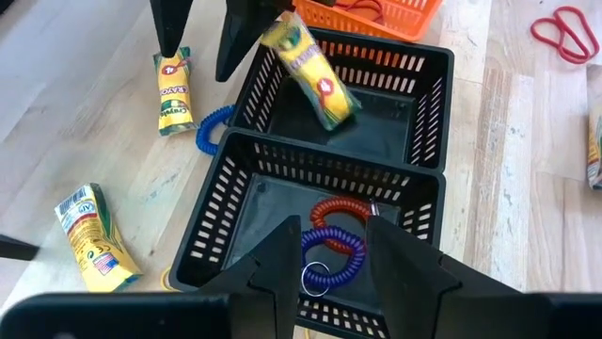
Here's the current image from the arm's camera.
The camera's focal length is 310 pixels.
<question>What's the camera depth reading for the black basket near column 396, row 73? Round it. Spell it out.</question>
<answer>eleven inches</answer>
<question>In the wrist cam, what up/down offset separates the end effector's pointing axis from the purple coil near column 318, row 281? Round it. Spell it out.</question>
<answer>four inches down</answer>
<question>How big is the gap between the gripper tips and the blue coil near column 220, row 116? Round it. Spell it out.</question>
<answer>eight inches</answer>
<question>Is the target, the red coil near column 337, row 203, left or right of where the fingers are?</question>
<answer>right</answer>
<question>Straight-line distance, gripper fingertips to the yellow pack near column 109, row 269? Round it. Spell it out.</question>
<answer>seven inches</answer>
